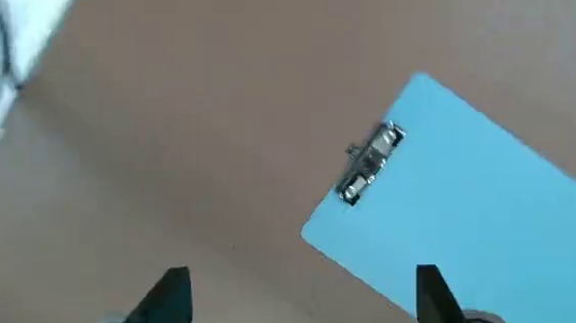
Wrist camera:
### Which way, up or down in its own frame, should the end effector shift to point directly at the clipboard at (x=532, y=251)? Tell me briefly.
Move the gripper down.

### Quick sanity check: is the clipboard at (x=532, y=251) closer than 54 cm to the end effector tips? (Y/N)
Y.

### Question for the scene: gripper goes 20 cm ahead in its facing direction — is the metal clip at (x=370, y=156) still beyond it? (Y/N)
Y.

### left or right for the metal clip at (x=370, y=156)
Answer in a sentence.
Relative to my fingers, the metal clip at (x=370, y=156) is on my right.

